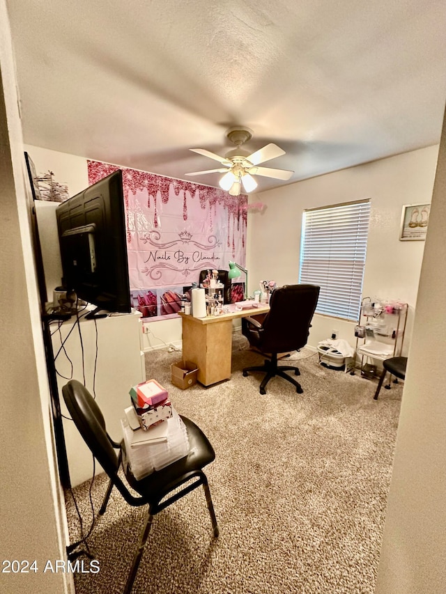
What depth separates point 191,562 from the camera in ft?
3.50

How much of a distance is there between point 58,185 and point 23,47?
739mm

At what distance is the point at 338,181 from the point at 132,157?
102 inches

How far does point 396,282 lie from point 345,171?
60.2 inches

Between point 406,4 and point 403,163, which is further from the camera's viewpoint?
point 403,163

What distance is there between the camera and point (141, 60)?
4.46ft

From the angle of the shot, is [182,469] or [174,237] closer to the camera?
[182,469]

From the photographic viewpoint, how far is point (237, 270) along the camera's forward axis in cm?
264

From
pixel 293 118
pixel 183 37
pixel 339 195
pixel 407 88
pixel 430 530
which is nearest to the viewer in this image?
pixel 430 530

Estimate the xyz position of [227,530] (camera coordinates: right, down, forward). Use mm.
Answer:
(23, 1194, 1188)

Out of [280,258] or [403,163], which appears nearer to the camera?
[403,163]

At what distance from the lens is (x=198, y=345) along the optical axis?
97.1 inches

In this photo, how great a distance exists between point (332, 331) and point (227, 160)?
8.52 feet

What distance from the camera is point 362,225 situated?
9.61ft

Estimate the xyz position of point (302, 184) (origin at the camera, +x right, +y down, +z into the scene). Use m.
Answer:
(1.18, -1.67, 3.47)

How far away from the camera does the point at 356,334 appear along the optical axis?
2.85 m

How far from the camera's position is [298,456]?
1.65 metres

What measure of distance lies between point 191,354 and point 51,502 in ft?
6.59

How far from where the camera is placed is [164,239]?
3359 millimetres

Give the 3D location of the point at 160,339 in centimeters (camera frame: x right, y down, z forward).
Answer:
(-95, 65, 355)

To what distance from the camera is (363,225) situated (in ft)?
9.56

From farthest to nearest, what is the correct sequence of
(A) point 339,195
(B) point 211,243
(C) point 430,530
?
(B) point 211,243
(A) point 339,195
(C) point 430,530
